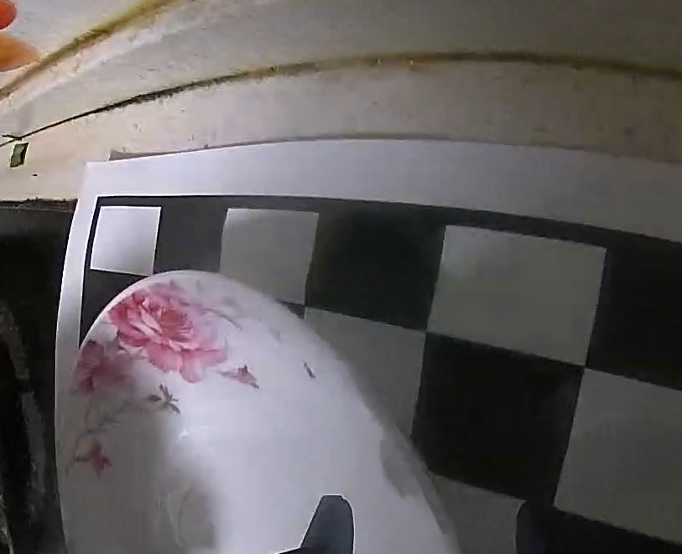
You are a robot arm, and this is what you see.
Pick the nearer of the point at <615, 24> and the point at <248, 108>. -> the point at <615, 24>
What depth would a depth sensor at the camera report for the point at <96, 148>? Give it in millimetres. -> 261 millimeters
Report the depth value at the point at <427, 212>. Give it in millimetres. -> 147 millimeters
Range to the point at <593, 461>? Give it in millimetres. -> 115 millimeters
